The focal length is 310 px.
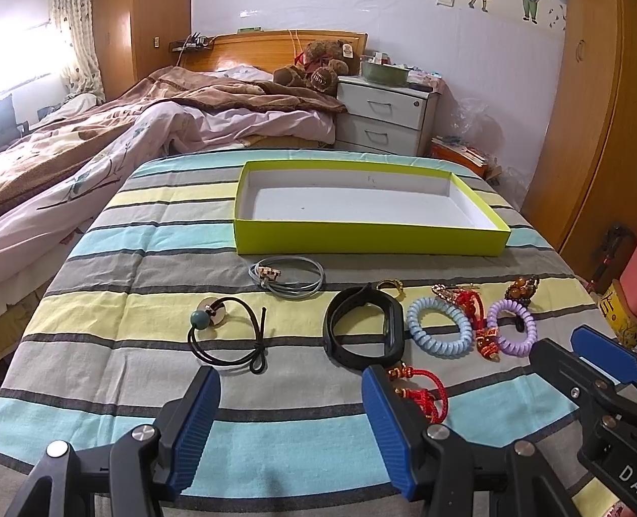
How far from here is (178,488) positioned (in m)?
0.056

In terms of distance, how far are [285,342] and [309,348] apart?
0.016m

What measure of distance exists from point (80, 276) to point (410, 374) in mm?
279

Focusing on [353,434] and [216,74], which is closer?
[353,434]

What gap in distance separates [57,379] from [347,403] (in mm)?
192

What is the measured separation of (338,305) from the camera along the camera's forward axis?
0.694 feet

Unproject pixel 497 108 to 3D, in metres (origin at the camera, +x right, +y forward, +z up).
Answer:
(0.948, 1.300, 0.815)

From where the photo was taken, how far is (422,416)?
0.082m

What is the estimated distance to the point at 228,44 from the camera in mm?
1733

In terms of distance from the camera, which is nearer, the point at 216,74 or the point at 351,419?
the point at 351,419

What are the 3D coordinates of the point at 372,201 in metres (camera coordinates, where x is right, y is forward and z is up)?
(0.064, 0.361, 0.068)

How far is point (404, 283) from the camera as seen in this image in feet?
0.833

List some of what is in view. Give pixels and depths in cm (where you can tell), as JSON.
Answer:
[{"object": "purple coil tie", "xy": [512, 327]}, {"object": "wooden wardrobe", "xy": [620, 106]}, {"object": "black wristband", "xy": [364, 327], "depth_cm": 21.4}, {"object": "grey cord bracelet", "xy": [289, 278]}, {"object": "green bead", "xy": [200, 319], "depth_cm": 18.9}, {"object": "blue coil tie", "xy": [438, 328]}]

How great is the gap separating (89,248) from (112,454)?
0.907 ft

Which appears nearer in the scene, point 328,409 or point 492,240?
point 328,409

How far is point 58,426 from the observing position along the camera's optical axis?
0.115 metres

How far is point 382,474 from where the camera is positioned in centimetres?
12.9

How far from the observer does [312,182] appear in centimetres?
38.6
